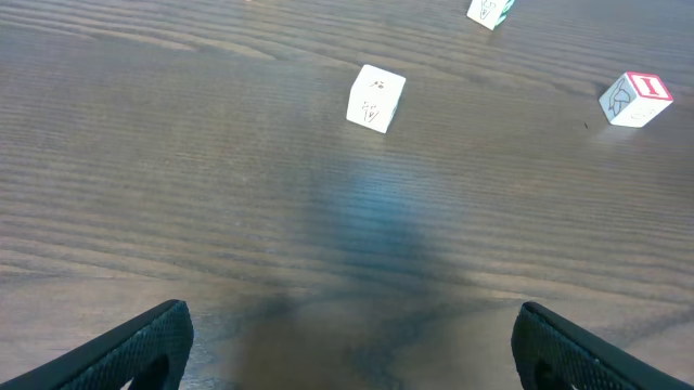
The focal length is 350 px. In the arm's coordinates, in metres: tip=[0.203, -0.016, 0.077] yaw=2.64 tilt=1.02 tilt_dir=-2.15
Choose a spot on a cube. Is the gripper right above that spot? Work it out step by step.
Cube: pixel (637, 96)
Where the gripper would land: (323, 362)
Gap right in the image ≈ 0.230 m
Gap up in the image ≈ 0.186 m
Image right, in the arm's axes = (cos(yaw), sin(yaw)) = (cos(2.64), sin(2.64)) = (-0.877, 0.481)
Image up, in the arm's axes = (-sin(yaw), cos(yaw)) = (-0.481, -0.877)
Move = gap right * image right + gap up * image up = 0.230 * (-0.877, 0.481) + 0.186 * (-0.481, -0.877) = (-0.291, -0.052) m
New position = tip + move = (0.203, -0.016) + (-0.291, -0.052) = (-0.088, -0.068) m
Distance to move = sqrt((-0.291)^2 + (-0.052)^2) = 0.296 m
Lined up (within 0.02 m)? 0.296 >= 0.02, so no
